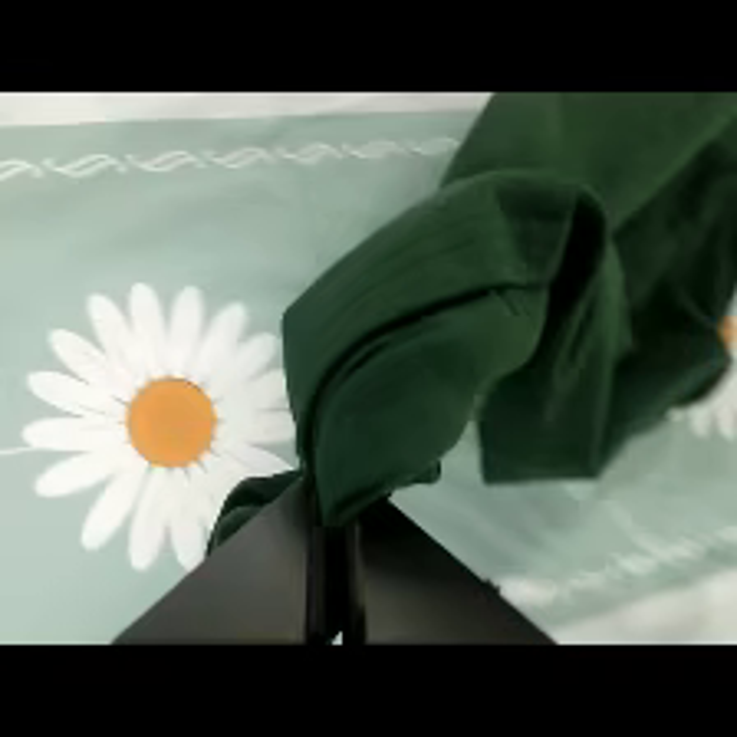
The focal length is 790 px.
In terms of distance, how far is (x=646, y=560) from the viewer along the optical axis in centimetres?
42.0

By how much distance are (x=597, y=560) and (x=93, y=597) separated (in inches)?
9.80

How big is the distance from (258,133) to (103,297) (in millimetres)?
105

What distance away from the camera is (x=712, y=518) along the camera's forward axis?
441 millimetres

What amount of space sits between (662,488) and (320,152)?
0.835 feet

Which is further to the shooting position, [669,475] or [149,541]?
[669,475]

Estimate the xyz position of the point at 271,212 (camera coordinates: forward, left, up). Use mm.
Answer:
(361, 33, 77)

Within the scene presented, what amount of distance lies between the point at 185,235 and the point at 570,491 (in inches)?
9.05

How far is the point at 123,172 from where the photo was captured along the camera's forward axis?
1.110 feet

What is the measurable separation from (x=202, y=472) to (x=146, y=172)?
0.132 metres

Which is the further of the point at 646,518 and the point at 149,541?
the point at 646,518

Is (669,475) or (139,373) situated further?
(669,475)

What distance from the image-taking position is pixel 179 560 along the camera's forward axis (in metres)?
0.332

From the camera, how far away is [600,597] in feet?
1.336

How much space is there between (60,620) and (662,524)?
0.307m

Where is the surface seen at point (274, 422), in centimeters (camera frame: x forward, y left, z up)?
(35.2, 3.1, -1.8)

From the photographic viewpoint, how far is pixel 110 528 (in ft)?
1.059

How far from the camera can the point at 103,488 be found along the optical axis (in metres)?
0.323

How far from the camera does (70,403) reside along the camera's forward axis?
32.1cm

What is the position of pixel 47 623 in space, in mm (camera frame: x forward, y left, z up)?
(310, 116, -95)

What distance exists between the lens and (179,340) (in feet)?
1.115
